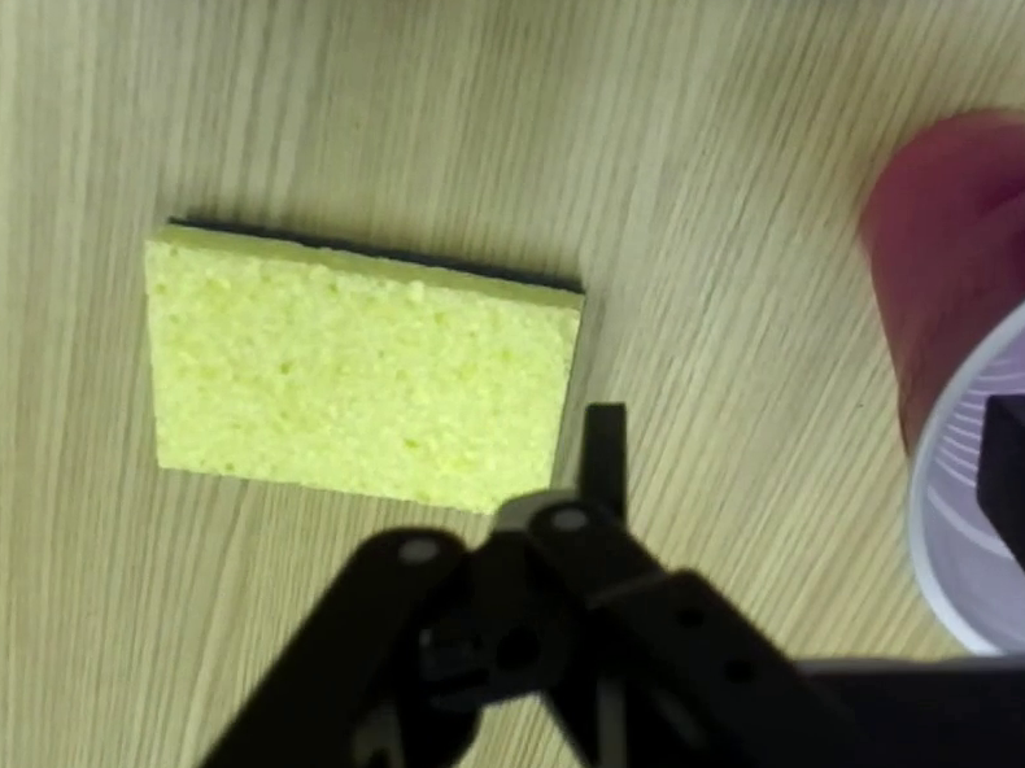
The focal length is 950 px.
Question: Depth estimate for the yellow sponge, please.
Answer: 254 mm

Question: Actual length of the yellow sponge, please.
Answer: 110 mm

